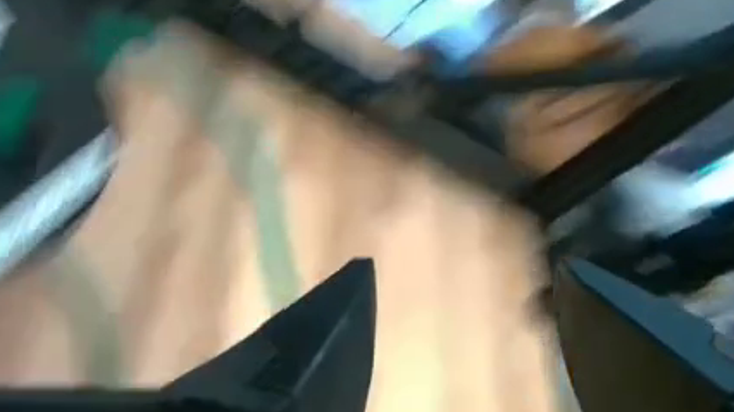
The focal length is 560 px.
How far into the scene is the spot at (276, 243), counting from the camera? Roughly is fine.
Around 36 centimetres.
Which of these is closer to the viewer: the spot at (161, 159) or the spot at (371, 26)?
The spot at (161, 159).
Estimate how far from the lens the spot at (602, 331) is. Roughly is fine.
Around 8 centimetres.
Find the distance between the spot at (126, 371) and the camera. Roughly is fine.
Around 27 centimetres.
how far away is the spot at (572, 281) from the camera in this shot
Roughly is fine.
Around 9 centimetres.
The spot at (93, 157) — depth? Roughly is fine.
Around 15 centimetres.
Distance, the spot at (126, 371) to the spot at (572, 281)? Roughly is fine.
Around 24 centimetres.
